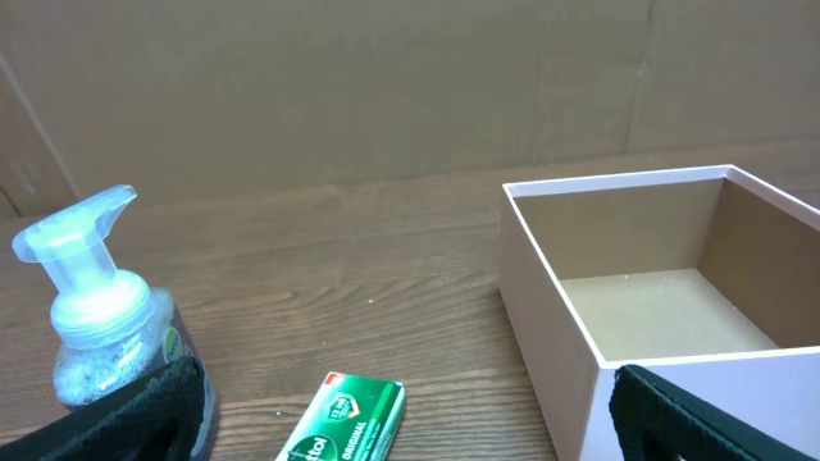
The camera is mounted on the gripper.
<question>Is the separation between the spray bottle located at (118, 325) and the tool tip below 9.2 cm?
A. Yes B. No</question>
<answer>B. No</answer>
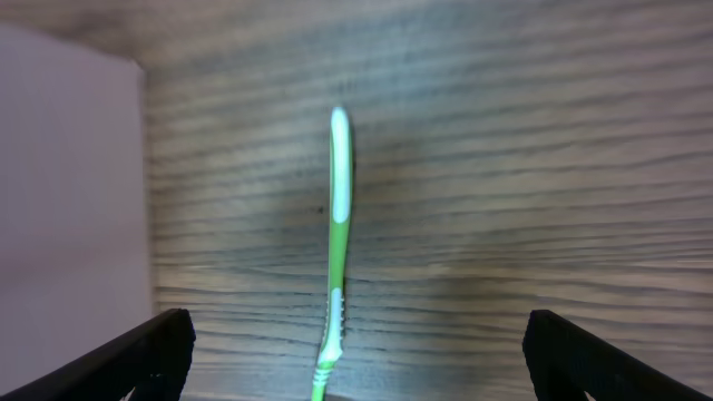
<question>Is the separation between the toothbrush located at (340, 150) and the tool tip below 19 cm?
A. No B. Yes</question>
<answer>B. Yes</answer>
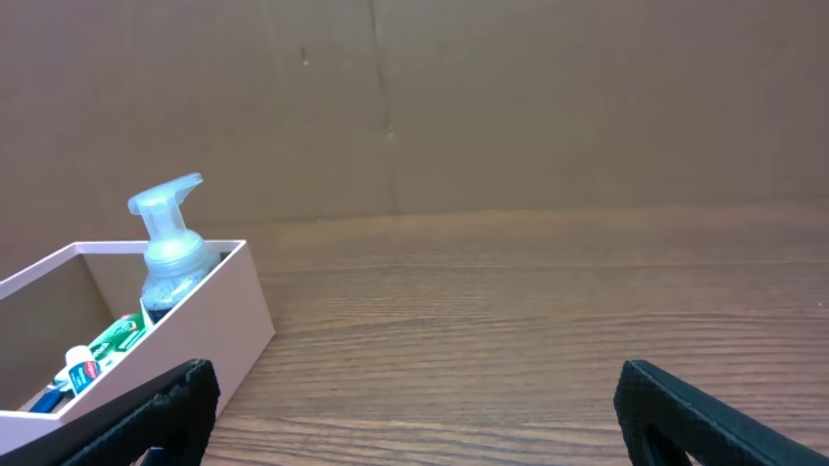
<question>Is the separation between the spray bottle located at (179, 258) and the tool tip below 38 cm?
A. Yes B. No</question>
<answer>A. Yes</answer>
